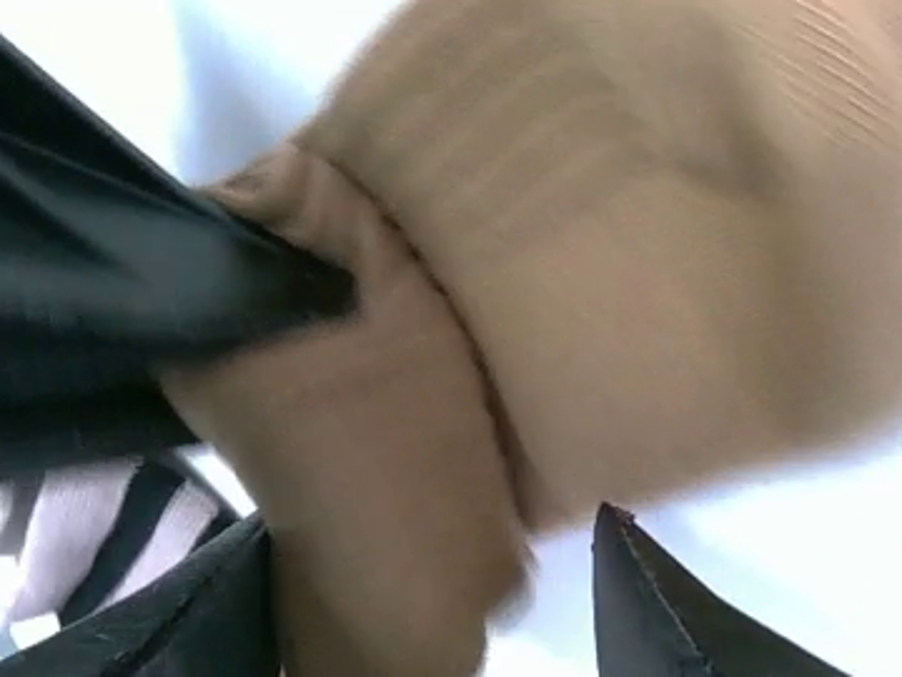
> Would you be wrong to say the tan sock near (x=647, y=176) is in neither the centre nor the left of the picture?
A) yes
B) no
B
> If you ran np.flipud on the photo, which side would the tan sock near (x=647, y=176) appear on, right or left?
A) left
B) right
B
